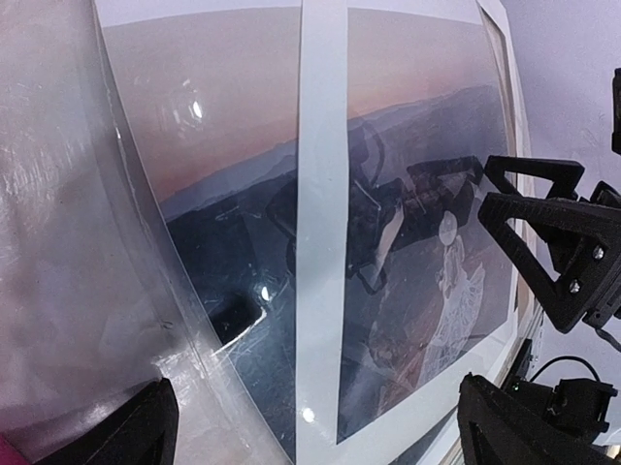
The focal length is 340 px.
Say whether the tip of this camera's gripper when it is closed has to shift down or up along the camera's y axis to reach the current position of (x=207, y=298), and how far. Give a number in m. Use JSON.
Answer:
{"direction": "up", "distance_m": 0.030}

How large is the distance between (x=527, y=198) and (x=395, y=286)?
0.080 meters

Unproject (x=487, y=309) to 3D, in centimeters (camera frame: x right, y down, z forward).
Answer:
(15.4, 6.7, 26.8)

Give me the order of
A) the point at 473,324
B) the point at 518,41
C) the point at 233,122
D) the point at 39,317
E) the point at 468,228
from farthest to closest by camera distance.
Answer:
the point at 518,41 → the point at 473,324 → the point at 468,228 → the point at 233,122 → the point at 39,317

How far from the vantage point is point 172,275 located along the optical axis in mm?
95

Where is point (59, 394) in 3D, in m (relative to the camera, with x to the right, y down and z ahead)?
(-0.073, 0.047, 0.073)

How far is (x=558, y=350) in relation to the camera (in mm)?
522

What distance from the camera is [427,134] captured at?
178 mm

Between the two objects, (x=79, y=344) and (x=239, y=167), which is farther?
(x=239, y=167)

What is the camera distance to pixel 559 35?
12.64 inches

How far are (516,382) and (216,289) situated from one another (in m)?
0.447

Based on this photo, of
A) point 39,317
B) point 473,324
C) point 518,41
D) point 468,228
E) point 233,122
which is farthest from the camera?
point 518,41

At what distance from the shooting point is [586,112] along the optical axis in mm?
341

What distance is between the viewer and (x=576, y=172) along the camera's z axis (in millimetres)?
193

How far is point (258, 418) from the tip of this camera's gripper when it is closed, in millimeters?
41

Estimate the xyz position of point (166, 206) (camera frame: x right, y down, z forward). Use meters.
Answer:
(-0.041, -0.007, 0.091)

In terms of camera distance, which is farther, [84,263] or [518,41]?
[518,41]

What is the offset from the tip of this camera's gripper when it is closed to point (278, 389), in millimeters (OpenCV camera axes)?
(-14, 10, 29)

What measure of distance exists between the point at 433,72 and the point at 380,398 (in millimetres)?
191

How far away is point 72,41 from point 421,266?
0.186m

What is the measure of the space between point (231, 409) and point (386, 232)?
0.336 feet

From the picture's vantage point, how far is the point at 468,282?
23.2 centimetres

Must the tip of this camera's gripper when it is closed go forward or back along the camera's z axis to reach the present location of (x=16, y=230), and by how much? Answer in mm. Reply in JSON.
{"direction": "back", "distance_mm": 29}

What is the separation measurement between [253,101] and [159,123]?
0.107 feet

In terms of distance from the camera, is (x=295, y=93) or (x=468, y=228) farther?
(x=468, y=228)

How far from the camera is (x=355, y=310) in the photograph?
148mm

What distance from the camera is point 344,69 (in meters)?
0.132
